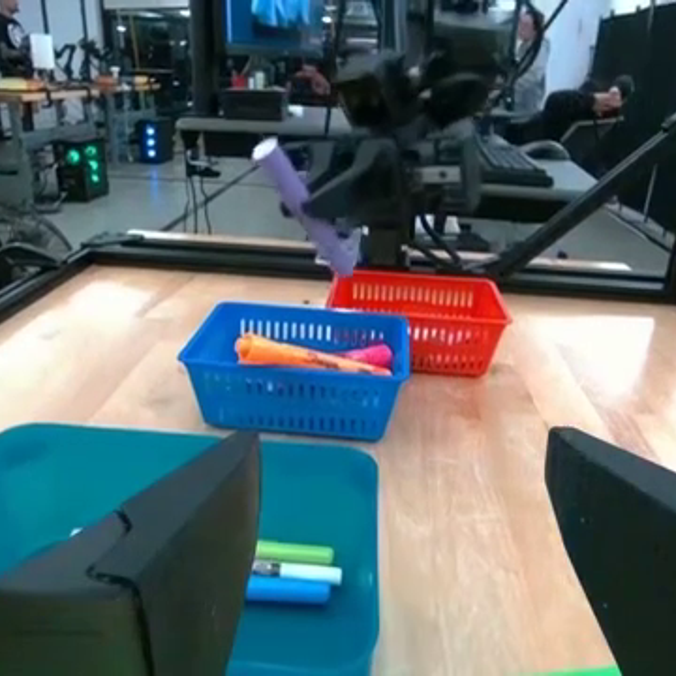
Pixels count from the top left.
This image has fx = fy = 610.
Query: Would the teal bin at (51, 476) mostly fit inside a crop of the image's right half?
Result: no
Query: Which thirds line could the teal bin at (51, 476) reach without crossing the centre of the frame: left or right?
Result: left
